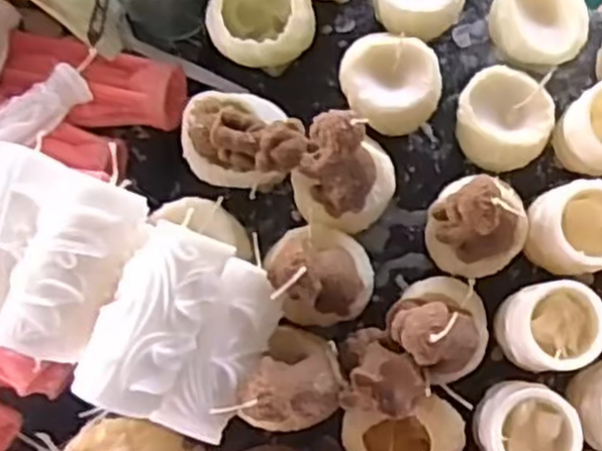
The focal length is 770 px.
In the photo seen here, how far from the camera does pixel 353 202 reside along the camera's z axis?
20.86 inches

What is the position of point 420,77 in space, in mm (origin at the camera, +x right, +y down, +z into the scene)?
(89, -110, 559)

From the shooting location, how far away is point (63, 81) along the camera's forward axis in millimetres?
587

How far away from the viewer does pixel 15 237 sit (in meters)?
0.51

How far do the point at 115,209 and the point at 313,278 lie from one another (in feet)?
0.40

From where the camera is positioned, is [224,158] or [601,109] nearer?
[601,109]

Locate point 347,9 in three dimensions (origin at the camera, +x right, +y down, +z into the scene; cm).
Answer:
(4.0, -18.0, 63.8)

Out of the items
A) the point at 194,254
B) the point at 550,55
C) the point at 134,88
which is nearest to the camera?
the point at 194,254

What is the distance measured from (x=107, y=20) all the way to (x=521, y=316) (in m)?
0.39

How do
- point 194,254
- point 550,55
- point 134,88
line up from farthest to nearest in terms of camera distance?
point 134,88, point 550,55, point 194,254

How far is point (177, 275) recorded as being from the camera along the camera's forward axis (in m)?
0.46

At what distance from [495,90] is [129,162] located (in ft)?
0.95

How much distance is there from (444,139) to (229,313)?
0.762 feet

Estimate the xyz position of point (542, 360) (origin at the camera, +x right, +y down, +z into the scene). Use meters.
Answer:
(0.157, 0.089, 0.481)

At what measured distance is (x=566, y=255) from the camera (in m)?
0.49

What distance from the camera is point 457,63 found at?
622mm

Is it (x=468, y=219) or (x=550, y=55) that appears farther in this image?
(x=550, y=55)

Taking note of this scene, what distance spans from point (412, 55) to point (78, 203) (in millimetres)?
249

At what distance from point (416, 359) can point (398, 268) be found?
0.448ft

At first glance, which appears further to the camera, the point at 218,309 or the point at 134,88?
the point at 134,88

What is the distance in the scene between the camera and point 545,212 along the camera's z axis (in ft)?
1.67

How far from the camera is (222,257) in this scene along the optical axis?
18.86 inches

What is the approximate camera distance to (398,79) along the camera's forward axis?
1.846 feet
